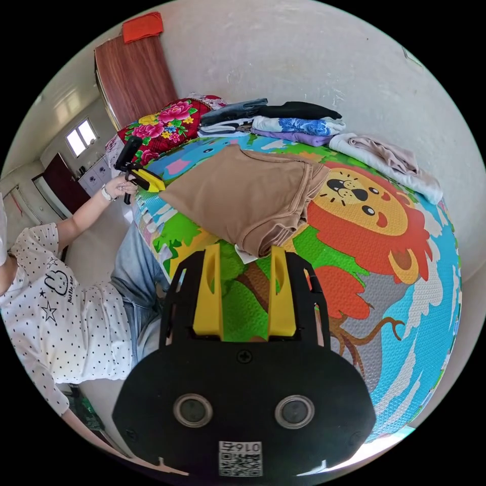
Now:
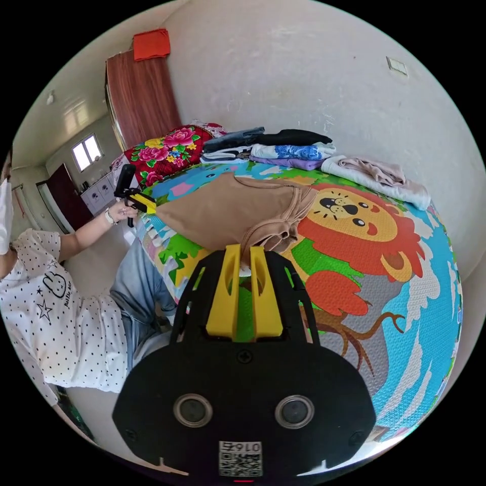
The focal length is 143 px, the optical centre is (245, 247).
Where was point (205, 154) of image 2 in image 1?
[202, 128]
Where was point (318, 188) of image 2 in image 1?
[328, 166]
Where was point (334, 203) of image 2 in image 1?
[342, 185]
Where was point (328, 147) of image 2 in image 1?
[337, 123]
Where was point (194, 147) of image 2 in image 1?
[191, 120]
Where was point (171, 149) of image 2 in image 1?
[166, 124]
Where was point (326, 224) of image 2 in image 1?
[333, 210]
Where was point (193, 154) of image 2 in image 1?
[190, 128]
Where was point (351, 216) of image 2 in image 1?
[360, 203]
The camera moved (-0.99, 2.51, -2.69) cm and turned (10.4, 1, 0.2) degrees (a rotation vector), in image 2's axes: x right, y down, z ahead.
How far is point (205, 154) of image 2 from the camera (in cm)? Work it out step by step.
Match in image 1: (202, 128)
Lens distortion: too large to triangulate
Estimated depth ≈ 89.5 cm
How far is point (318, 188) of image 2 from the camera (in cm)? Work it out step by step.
Match in image 1: (328, 166)
Lens distortion: too large to triangulate
Estimated depth ≈ 44.4 cm
